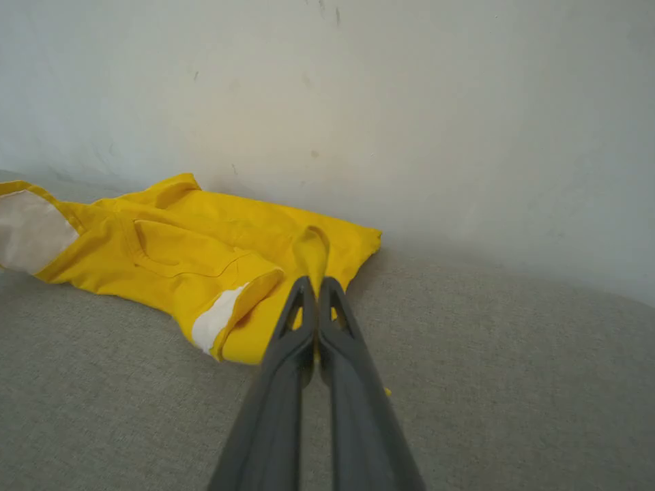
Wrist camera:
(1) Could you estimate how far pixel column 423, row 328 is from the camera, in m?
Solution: 0.286 m.
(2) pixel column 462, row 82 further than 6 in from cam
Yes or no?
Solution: Yes.
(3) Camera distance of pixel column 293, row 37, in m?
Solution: 0.343 m.
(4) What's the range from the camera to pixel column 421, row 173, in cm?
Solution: 40.9 cm.
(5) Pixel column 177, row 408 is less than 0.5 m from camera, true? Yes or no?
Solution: Yes.
